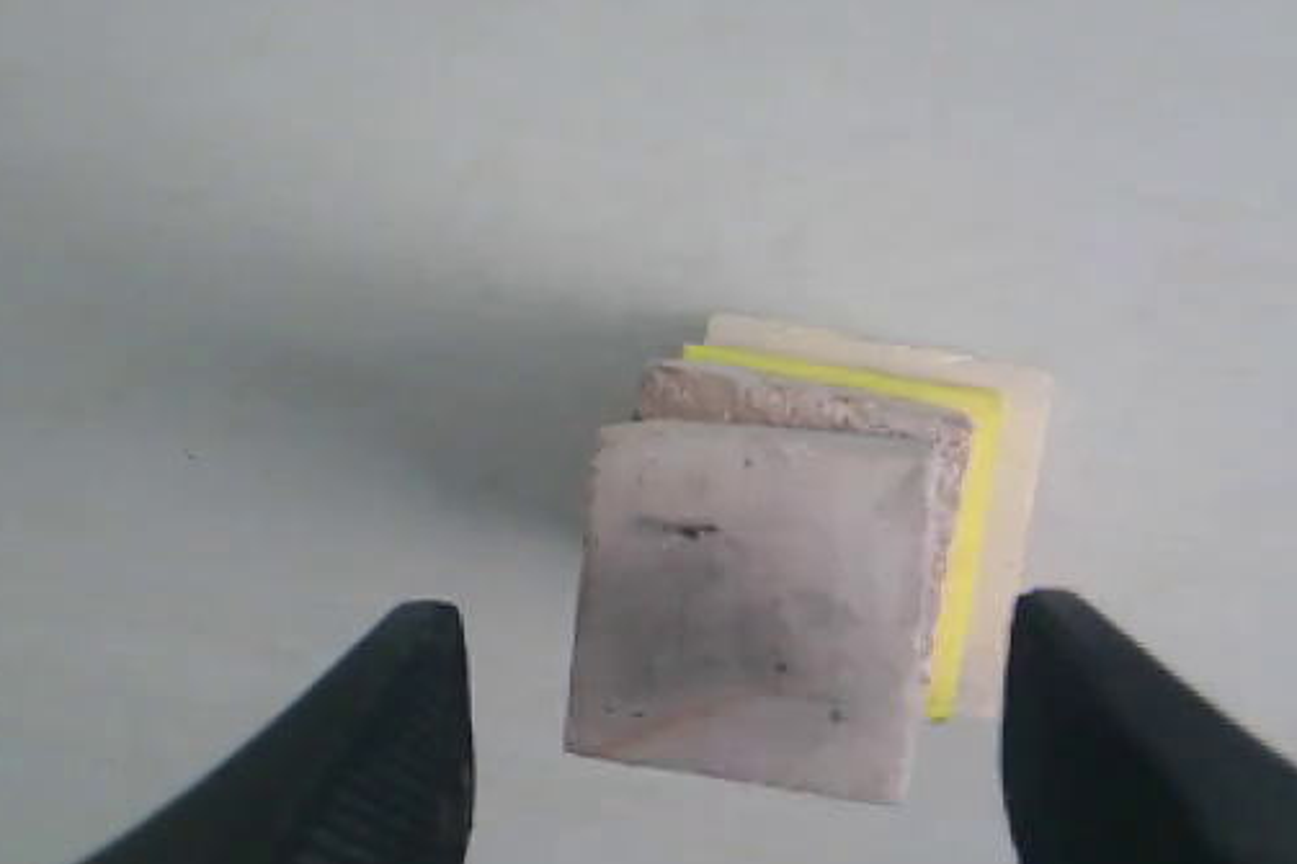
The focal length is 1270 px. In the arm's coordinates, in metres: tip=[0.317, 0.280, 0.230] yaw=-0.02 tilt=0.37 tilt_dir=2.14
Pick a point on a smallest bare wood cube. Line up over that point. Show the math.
Smallest bare wood cube: at (751, 612)
Spot straight below the gripper: (774, 630)
Offset right in the image: about -0.003 m
Offset up in the image: about 0.002 m
Image right, in the arm's axes = (cos(yaw), sin(yaw)) = (cos(-0.02), sin(-0.02)) = (1.000, -0.020)
Image up, in the arm's axes = (-sin(yaw), cos(yaw)) = (0.020, 1.000)
Move = offset right * image right + offset up * image up = -0.003 * (1.000, -0.020) + 0.002 * (0.020, 1.000) = (-0.003, 0.002) m
New position = tip + move = (0.317, 0.280) + (-0.003, 0.002) = (0.314, 0.282) m
Length of the move = sqrt((-0.003)^2 + 0.002^2) = 0.004 m
Already lined up (within 0.02 m)? 0.004 < 0.02, so yes
